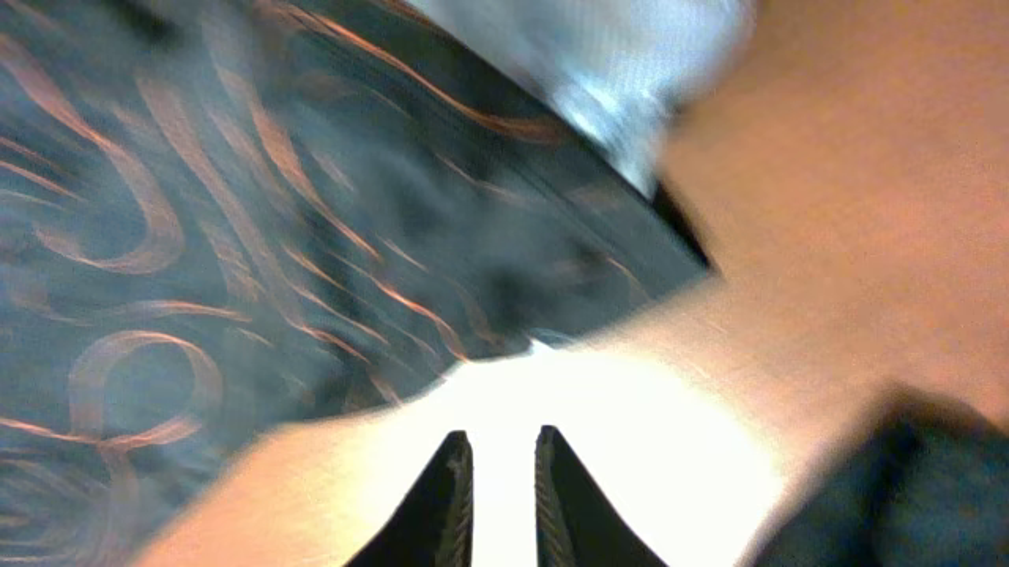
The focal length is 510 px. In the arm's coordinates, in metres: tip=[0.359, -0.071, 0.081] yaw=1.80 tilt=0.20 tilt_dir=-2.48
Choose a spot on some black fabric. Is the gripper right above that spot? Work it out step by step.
Black fabric: pixel (309, 214)
Where the gripper would land: (522, 316)
Offset right in the image ≈ -0.076 m
Offset up in the image ≈ 0.035 m
Image right, in the arm's axes = (cos(yaw), sin(yaw)) = (cos(1.80), sin(1.80)) = (-0.227, 0.974)
Image up, in the arm's axes = (-sin(yaw), cos(yaw)) = (-0.974, -0.227)
Move = offset right × image right + offset up × image up = -0.076 × (-0.227, 0.974) + 0.035 × (-0.974, -0.227) = (-0.017, -0.082) m
Goal = tip + move = (0.359, -0.071) + (-0.017, -0.082) = (0.342, -0.153) m
Distance to move = √((-0.017)² + (-0.082)²) = 0.084 m
Lined up (within 0.02 m)? 0.084 ≥ 0.02, so no
